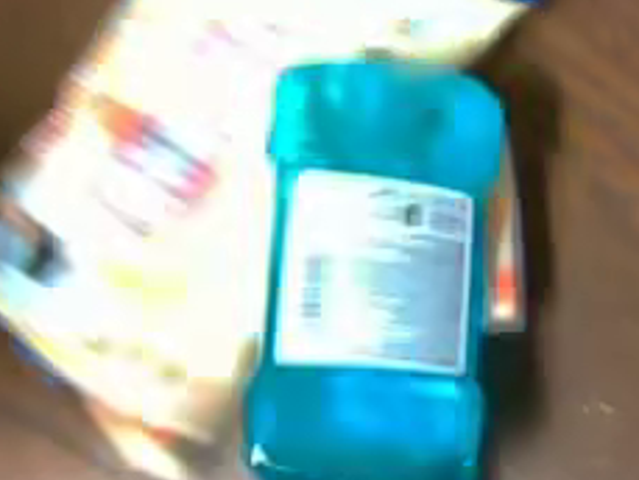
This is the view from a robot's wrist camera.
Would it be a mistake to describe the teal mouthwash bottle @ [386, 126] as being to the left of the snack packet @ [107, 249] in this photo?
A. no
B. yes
B. yes
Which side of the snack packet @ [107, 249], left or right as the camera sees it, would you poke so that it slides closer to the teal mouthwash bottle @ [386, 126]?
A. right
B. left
B. left
